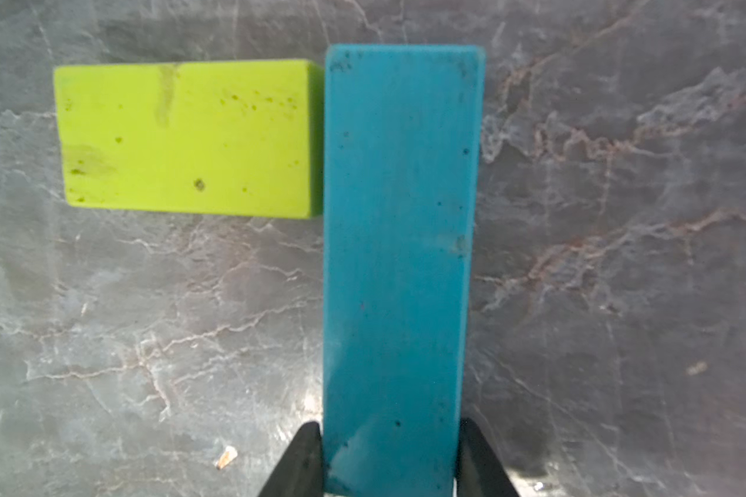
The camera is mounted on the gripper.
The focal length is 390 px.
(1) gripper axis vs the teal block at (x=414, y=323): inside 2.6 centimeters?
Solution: no
